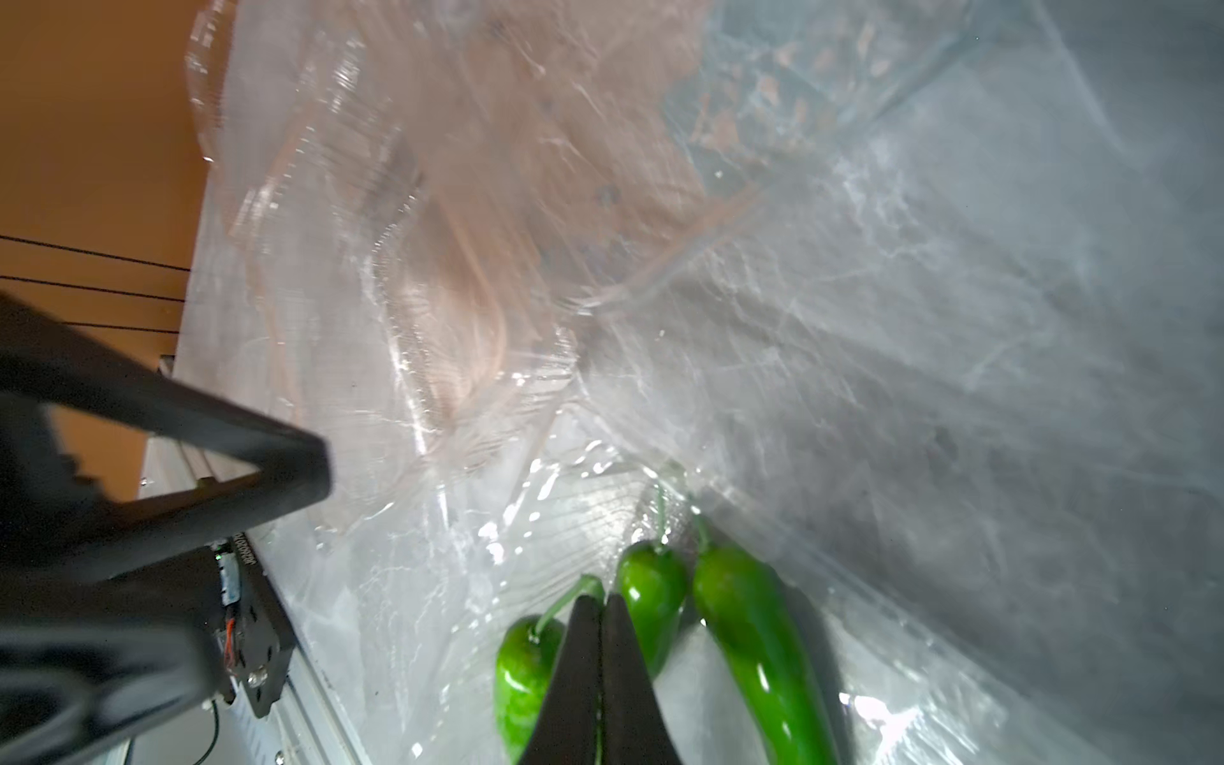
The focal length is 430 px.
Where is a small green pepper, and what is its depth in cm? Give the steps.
Pixel: (737, 588)
Endpoints: (724, 657), (796, 630)
Apparent size = √((796 − 724)² + (657 − 630)²) = 77 px
Physical size ≈ 2.0 cm
Depth = focal length × physical size ÷ apparent size = 430 × 2.0 ÷ 77 = 11.2 cm
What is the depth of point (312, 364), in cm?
29.4
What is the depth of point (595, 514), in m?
0.164
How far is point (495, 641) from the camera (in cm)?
19.1
